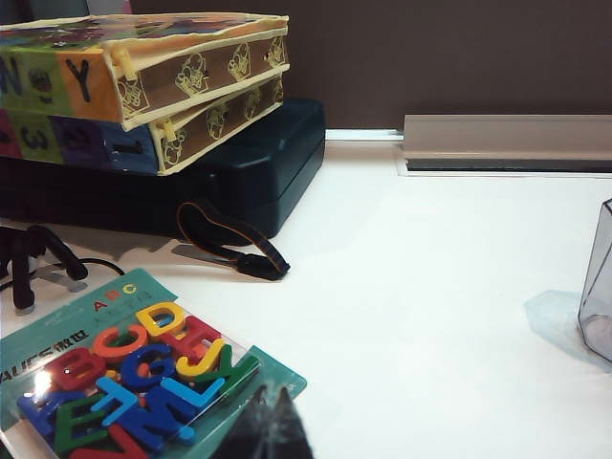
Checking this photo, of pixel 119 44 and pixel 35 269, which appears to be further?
pixel 35 269

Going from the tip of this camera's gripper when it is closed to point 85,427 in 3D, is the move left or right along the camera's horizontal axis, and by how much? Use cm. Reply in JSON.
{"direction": "left", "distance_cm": 10.7}

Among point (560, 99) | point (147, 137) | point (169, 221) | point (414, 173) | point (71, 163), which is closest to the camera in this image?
point (147, 137)

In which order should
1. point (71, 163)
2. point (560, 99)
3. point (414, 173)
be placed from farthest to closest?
point (560, 99) > point (414, 173) > point (71, 163)

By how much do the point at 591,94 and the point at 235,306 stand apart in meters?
0.62

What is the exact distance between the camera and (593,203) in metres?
0.51

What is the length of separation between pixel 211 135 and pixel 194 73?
0.228ft

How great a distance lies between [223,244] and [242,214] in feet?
0.14

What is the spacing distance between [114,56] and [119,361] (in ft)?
0.69

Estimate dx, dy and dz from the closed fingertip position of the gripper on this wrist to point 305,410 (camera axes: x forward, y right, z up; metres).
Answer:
(0.178, 0.004, -0.075)

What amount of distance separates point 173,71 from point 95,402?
0.839 ft

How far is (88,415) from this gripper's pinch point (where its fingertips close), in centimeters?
17.9

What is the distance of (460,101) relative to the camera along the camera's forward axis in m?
0.68

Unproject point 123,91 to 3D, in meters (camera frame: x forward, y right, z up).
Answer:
(0.322, -0.140, 0.103)

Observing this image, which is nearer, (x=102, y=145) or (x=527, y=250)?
(x=102, y=145)

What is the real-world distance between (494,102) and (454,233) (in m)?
0.32

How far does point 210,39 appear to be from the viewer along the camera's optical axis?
0.39 m

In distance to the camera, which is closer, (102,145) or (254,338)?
(254,338)

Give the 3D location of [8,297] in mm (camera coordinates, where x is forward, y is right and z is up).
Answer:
(378, -266, -58)

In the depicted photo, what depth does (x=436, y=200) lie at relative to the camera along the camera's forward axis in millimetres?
528

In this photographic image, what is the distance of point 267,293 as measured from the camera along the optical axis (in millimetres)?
376

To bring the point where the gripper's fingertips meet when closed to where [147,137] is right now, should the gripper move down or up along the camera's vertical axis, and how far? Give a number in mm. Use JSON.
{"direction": "up", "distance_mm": 115}

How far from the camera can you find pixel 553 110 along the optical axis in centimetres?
67.1

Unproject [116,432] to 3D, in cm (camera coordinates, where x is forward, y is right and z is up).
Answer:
(21.6, -9.8, -10.0)

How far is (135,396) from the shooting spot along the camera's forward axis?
0.24 m

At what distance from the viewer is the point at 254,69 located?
0.47m

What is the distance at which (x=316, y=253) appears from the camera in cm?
43.0
